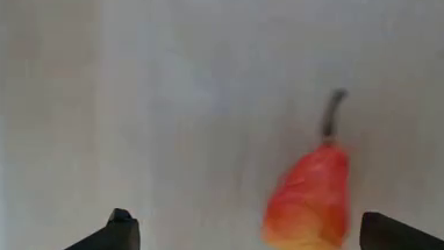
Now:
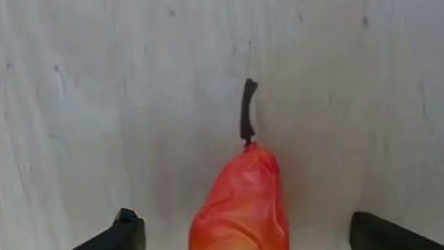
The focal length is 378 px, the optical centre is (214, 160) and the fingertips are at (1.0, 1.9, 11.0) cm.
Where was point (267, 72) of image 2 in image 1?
[354, 82]
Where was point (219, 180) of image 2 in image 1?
[296, 168]
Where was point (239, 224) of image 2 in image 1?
[307, 205]
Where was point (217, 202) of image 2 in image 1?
[292, 185]
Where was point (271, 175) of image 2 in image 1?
[344, 167]
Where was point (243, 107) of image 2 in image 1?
[327, 109]
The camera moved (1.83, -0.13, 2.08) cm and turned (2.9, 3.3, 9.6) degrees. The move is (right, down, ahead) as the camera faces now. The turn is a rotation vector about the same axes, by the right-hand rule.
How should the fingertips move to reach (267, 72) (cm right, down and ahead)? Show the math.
Match in image 1: (354, 82)
Lens distortion: small
With the camera's turn undone = (354, 82) rotated by (-2.9, -3.3, -9.6) degrees = (316, 83)
Disparity in x = 316 - 267 = 49 px
Pixels from centre = 316 - 214 = 102 px
Depth = (focal length · move right - pixels from centre · move ahead) / disparity = (378 · 1.83 - 102 · 2.08) / 49 = (691.74 - 212.16) / 49 = 479.58 / 49 = 9.8 cm
Right of the camera = (x - centre x) · depth / focal length = (267 - 214) · 9.8 / 378 = 1.4 cm
Down from the camera = (y - centre y) · depth / focal length = (72 - 160) · 9.8 / 378 = -2.3 cm
From the fingertips = (right, down, depth) - fingertips = (1.4, -2.3, 9.8) - (1.0, 1.9, 11.0) = (0.4, -4.2, -1.2) cm
If I closed now, would that point be between the fingertips? no
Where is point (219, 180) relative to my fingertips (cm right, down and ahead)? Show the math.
Match in image 1: (296, 168)
Lens distortion: small
With the camera's turn undone = (296, 168) rotated by (-2.9, -3.3, -9.6) degrees = (275, 175)
Disparity in x = 275 - 219 = 56 px
Pixels from centre = 275 - 214 = 61 px
Depth = (focal length · move right - pixels from centre · move ahead) / disparity = (378 · 1.83 - 61 · 2.08) / 56 = (691.74 - 126.88) / 56 = 564.86 / 56 = 10.1 cm
Right of the camera = (x - centre x) · depth / focal length = (219 - 214) · 10.1 / 378 = 0.1 cm
Down from the camera = (y - centre y) · depth / focal length = (180 - 160) · 10.1 / 378 = 0.5 cm
From the fingertips = (right, down, depth) - fingertips = (0.1, 0.5, 10.1) - (1.0, 1.9, 11.0) = (-0.9, -1.4, -0.9) cm
If I closed now, would that point be between the fingertips? maybe
